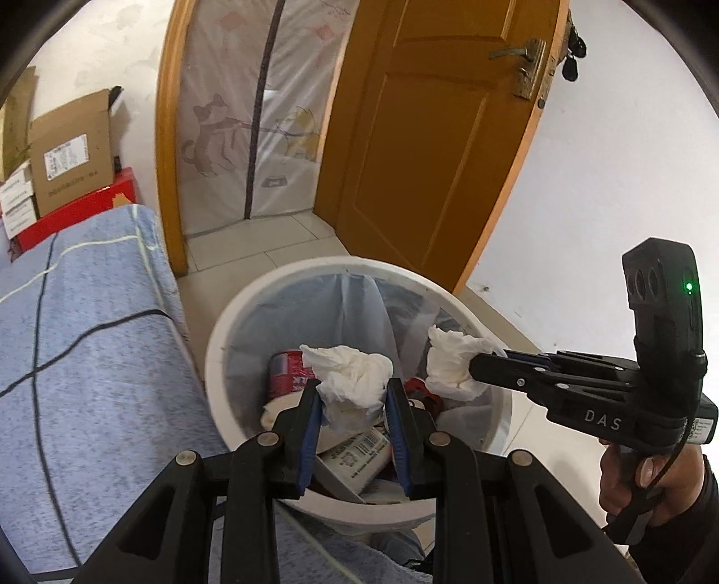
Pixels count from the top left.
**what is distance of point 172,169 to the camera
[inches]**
approximately 25.4 in

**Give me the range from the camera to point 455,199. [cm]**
approximately 64.6 cm

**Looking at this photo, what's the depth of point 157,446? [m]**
approximately 0.115 m

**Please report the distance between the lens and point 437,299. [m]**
approximately 0.278 m

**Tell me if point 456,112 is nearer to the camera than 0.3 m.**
nope

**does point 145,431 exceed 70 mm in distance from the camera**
yep

